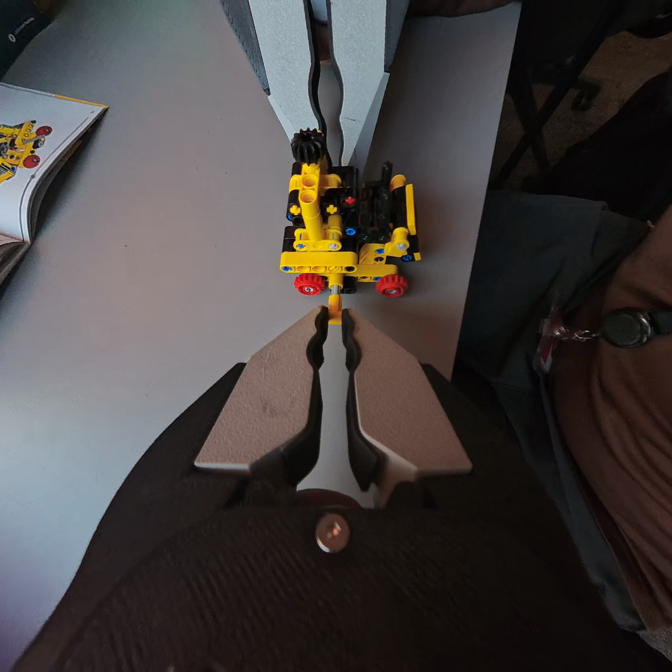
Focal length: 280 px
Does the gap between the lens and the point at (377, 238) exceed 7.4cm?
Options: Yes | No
Yes
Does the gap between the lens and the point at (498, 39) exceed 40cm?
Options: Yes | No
No
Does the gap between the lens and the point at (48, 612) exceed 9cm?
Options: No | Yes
Yes
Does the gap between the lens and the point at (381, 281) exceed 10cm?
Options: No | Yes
Yes
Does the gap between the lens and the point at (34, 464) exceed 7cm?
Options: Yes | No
Yes
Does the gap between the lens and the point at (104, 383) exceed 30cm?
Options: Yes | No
No
